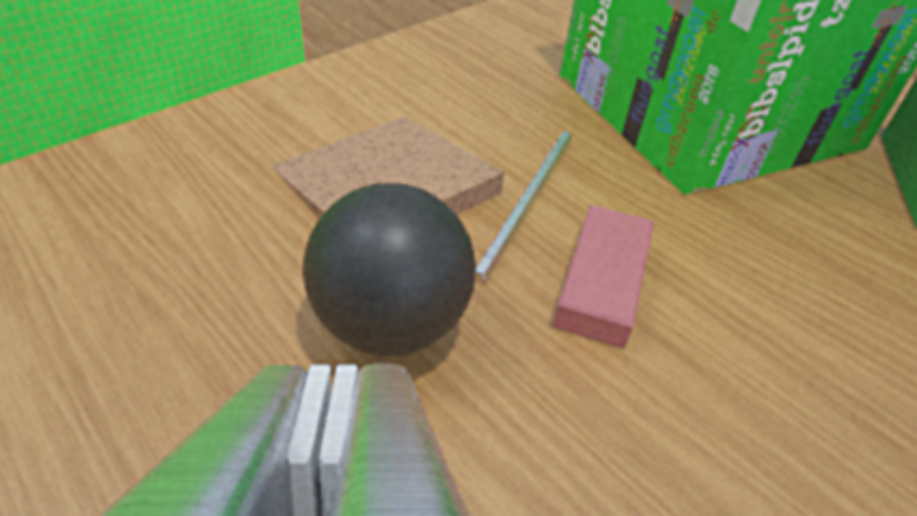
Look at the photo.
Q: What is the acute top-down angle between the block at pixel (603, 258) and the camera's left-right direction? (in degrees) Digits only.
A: 71
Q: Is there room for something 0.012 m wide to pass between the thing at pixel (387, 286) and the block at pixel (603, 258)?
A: Yep
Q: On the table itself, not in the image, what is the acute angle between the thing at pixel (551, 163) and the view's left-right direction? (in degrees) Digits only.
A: 65
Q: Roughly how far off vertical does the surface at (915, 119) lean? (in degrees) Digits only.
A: 0
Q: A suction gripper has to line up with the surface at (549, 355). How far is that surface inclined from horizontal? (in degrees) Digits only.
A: 0
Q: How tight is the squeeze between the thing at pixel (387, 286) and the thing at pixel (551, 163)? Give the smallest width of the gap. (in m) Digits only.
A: 0.012
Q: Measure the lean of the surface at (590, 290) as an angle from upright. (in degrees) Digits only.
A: 90
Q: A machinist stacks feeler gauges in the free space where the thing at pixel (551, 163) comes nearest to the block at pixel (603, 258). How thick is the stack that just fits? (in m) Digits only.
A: 0.017
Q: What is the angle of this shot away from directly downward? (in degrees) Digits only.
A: 45
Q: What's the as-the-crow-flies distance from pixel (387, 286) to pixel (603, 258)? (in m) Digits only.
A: 0.067
